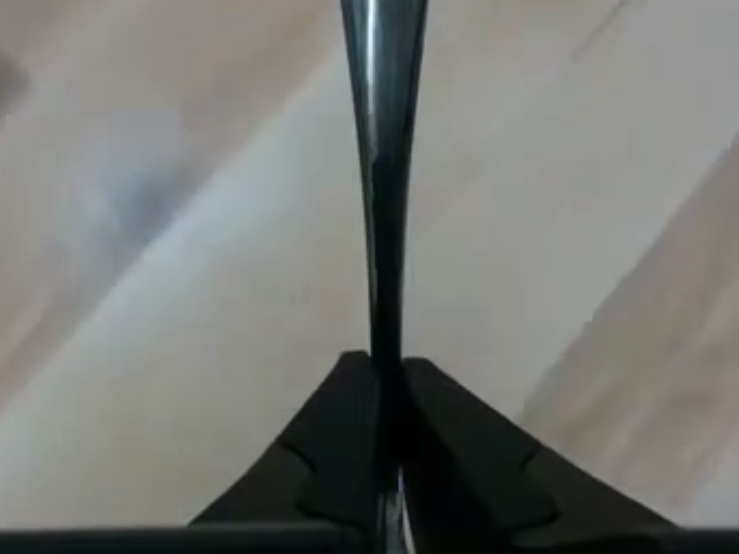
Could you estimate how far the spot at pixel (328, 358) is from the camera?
157 millimeters
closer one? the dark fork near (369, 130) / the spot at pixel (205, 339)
the dark fork near (369, 130)
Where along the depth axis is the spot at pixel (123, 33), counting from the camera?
154 millimeters
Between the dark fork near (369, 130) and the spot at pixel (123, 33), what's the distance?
93 millimeters
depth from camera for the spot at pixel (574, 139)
170 millimeters
